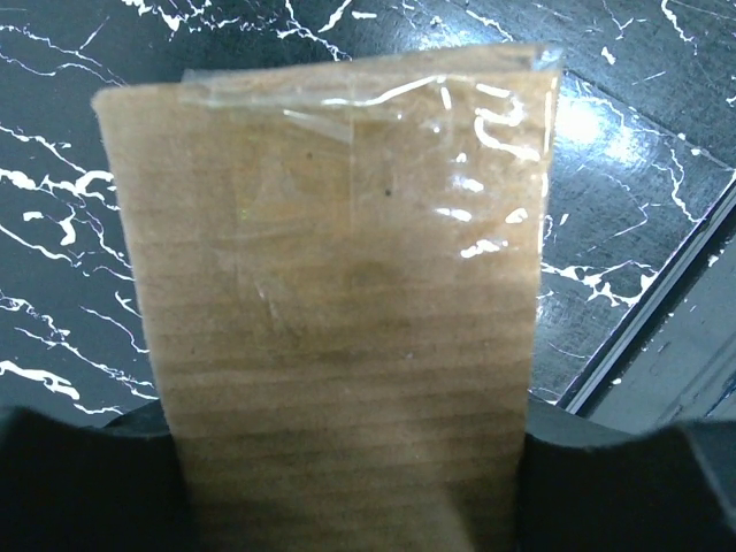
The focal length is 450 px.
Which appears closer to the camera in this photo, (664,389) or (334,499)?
(334,499)

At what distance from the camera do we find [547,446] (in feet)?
0.209

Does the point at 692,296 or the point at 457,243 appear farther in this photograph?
the point at 692,296

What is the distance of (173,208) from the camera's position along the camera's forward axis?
2.47 inches

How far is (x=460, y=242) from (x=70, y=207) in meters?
0.256

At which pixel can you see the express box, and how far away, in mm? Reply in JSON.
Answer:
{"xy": [345, 289], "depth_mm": 67}

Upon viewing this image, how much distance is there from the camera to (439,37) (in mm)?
206

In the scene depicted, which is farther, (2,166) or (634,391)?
(634,391)

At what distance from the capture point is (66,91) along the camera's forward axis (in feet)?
0.731

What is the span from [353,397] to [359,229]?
27mm

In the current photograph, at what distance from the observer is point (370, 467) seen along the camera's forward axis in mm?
75

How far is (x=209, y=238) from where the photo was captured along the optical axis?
0.211ft

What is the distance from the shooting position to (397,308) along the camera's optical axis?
6.8 centimetres

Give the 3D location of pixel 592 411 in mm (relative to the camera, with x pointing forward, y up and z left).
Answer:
(279, -82, -140)

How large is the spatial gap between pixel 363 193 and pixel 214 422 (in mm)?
43

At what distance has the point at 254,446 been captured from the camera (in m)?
0.073

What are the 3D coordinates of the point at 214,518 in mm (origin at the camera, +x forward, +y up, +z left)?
(75, -40, 26)
